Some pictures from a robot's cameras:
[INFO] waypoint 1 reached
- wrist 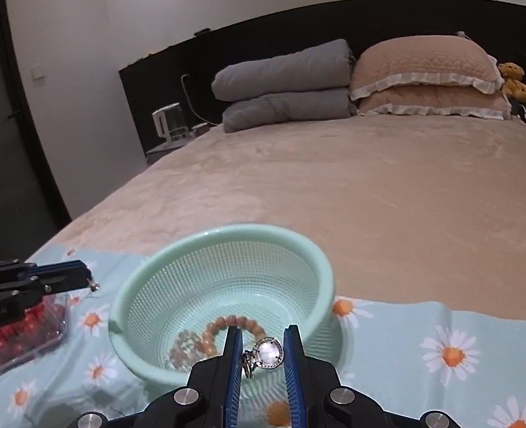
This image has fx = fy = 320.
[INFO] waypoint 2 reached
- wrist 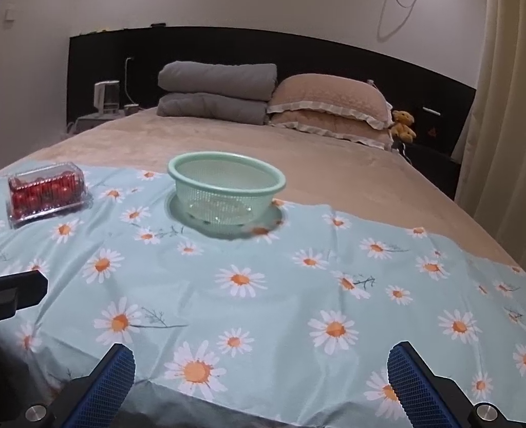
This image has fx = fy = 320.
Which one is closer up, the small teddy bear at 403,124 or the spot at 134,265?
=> The nearer one is the spot at 134,265.
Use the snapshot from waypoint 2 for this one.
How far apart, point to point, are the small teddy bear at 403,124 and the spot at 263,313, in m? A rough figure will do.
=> Best guess: 1.90 m.
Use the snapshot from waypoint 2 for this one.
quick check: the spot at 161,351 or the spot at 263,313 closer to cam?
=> The spot at 161,351 is the nearer one.
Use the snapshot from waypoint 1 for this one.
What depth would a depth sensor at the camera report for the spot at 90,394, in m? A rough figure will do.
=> 0.26 m from the camera.
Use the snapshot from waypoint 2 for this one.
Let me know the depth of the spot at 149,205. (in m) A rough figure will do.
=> 0.54 m or so.
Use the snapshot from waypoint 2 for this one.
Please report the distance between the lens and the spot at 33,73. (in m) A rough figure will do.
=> The camera is 1.64 m from the spot at 33,73.
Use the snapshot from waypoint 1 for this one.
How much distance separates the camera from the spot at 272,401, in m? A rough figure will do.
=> 0.23 m.
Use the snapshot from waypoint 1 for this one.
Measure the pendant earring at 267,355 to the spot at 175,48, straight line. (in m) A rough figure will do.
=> Roughly 2.16 m.
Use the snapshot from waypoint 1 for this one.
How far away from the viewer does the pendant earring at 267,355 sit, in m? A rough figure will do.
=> Depth: 0.12 m.
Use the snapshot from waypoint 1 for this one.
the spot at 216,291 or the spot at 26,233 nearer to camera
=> It's the spot at 216,291.
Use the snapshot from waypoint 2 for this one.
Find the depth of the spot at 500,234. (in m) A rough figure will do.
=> The depth is 1.24 m.
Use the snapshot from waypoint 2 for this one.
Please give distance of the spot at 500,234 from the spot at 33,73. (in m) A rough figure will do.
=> Straight line: 3.01 m.
